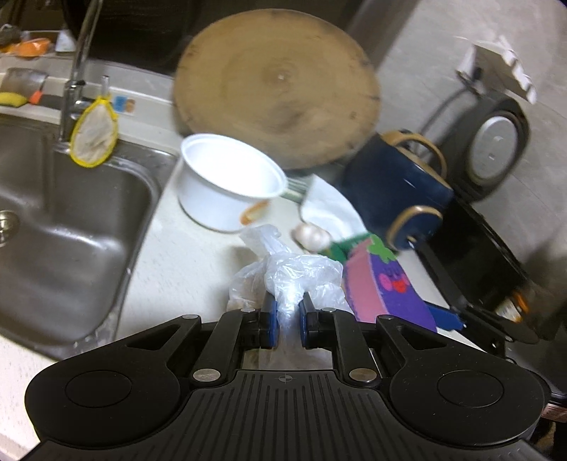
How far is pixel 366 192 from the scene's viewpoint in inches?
17.47

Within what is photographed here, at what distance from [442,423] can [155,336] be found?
0.09 m

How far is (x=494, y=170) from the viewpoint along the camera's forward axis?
1.848ft

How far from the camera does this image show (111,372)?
2.09 inches

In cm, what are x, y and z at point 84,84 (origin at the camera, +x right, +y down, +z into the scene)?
(-34.6, -25.7, 30.8)

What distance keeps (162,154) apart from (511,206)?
0.94m

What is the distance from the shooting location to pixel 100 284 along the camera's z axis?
40.3 cm

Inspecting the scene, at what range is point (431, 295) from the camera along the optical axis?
476 millimetres

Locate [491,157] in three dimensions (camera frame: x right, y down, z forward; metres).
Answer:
(0.558, -0.202, 0.535)

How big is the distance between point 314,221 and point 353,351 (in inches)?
15.08

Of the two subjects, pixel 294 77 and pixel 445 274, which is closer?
pixel 294 77

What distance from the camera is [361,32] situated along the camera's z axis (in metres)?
0.47

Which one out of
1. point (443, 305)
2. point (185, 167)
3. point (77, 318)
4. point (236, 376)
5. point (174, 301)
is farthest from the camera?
point (443, 305)

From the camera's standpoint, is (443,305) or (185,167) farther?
(443,305)

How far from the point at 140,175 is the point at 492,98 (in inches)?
30.38

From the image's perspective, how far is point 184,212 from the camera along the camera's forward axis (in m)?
0.33

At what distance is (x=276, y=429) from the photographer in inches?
1.70

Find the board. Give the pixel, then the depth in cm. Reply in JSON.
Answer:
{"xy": [276, 88], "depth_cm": 43.7}

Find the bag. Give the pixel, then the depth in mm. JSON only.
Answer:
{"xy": [291, 279], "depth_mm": 142}
